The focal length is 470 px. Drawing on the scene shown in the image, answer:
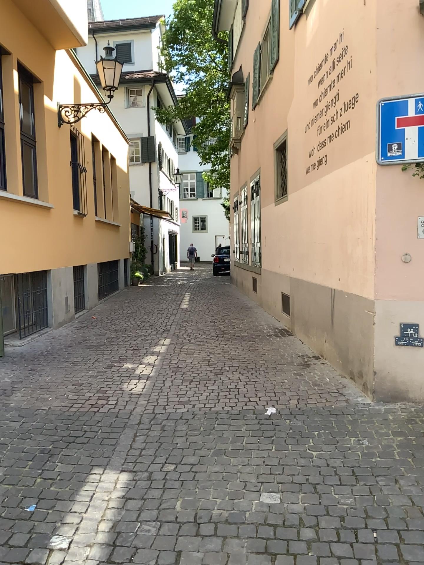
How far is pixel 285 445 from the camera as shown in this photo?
3.38 m

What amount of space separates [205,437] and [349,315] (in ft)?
6.46

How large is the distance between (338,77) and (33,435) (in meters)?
4.39

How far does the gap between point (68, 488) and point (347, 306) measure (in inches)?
120

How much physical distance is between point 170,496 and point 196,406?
4.94 feet

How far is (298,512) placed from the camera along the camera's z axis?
2557mm

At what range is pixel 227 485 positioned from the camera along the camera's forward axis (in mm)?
2865

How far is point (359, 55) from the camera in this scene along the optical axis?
13.9 feet

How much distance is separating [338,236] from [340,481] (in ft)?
8.82

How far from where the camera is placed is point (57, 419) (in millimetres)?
3941

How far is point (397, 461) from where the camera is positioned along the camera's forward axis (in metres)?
3.05

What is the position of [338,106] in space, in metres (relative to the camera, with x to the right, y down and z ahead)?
(1.28, -1.79, 4.80)

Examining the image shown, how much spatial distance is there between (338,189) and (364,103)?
3.02ft

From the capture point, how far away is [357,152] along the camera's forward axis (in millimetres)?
4352

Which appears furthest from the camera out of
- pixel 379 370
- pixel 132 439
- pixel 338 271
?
pixel 338 271

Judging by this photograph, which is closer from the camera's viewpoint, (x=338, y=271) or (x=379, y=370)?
(x=379, y=370)

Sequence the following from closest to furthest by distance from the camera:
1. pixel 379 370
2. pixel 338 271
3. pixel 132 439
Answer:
pixel 132 439
pixel 379 370
pixel 338 271

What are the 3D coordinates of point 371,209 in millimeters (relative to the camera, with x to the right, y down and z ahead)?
(1413, -637, 4207)

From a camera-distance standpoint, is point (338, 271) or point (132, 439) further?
point (338, 271)

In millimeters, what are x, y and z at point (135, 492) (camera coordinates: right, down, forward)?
(-471, 1275, 2838)

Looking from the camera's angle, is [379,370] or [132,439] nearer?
[132,439]

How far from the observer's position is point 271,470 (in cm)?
303

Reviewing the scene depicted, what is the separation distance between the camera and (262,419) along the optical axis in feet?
12.8
